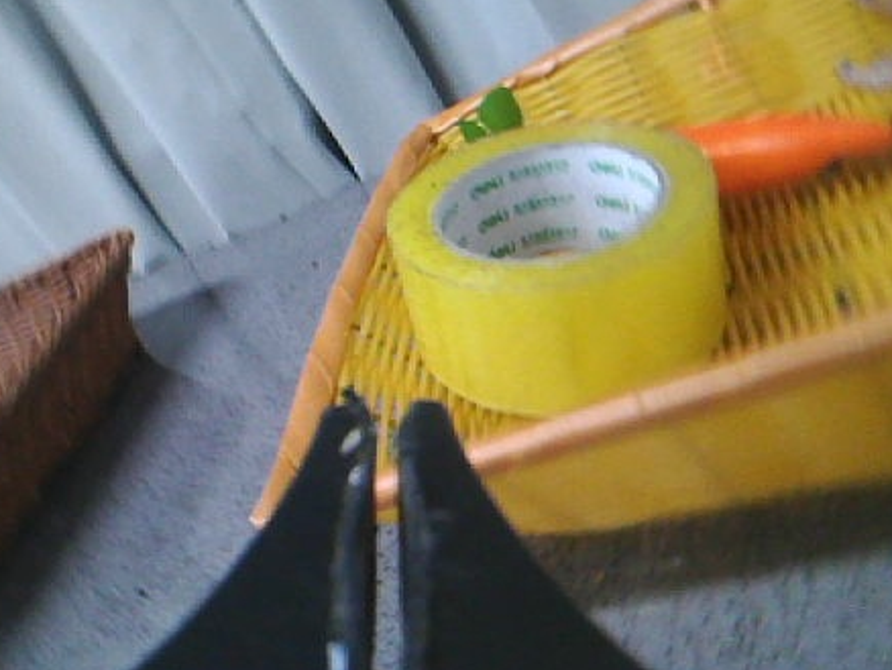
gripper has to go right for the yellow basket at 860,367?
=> yep
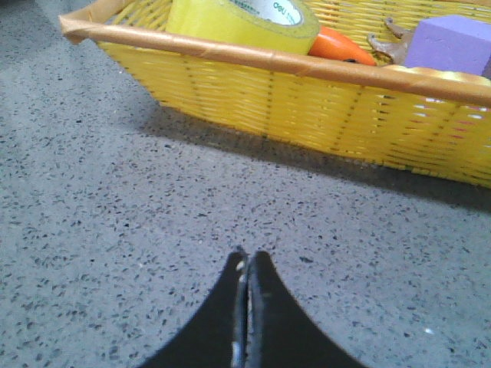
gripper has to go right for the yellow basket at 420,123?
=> yep
